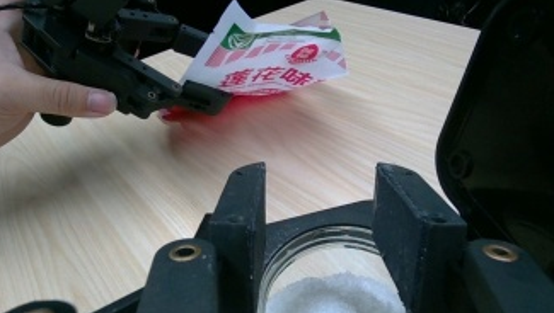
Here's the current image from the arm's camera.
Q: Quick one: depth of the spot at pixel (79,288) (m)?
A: 0.229
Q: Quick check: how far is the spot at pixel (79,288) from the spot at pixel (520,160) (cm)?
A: 24.4
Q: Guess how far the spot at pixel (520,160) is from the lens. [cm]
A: 10.7
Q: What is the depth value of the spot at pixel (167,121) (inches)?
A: 14.8
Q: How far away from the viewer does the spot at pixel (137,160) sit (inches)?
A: 12.9
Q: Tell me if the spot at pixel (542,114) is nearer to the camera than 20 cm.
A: Yes
